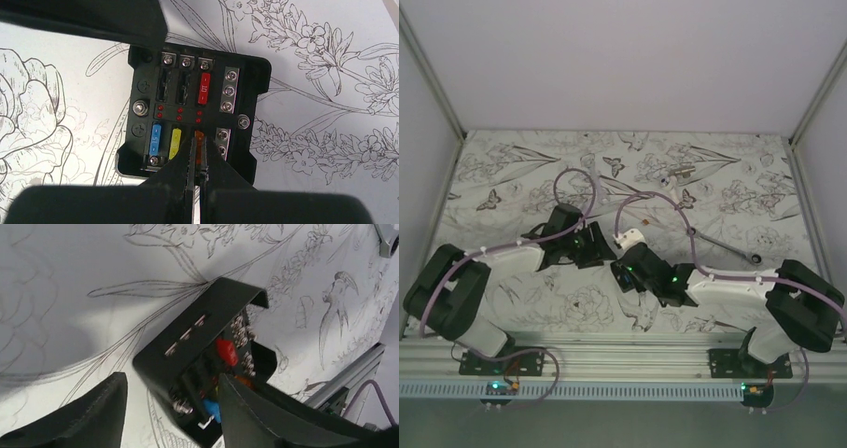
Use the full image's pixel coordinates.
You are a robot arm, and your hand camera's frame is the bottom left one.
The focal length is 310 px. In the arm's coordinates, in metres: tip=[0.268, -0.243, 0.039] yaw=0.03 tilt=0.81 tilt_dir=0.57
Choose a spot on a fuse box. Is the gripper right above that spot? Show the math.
Fuse box: at (183, 340)
Where the gripper would land: (122, 351)
Offset right in the image ≈ 0.030 m
Offset up in the image ≈ 0.003 m
Image right, in the arm's axes = (cos(yaw), sin(yaw)) = (cos(0.03), sin(0.03)) = (1.000, 0.030)
Image up, in the arm's axes = (-sin(yaw), cos(yaw)) = (-0.030, 1.000)
Move = offset right * image right + offset up * image up = 0.030 * (1.000, 0.030) + 0.003 * (-0.030, 1.000) = (0.030, 0.004) m
New position = tip + move = (0.268, -0.243) + (0.030, 0.004) = (0.298, -0.239) m
Length of the move = sqrt(0.030^2 + 0.004^2) = 0.030 m
Lined up (within 0.02 m)? 0.030 >= 0.02, so no
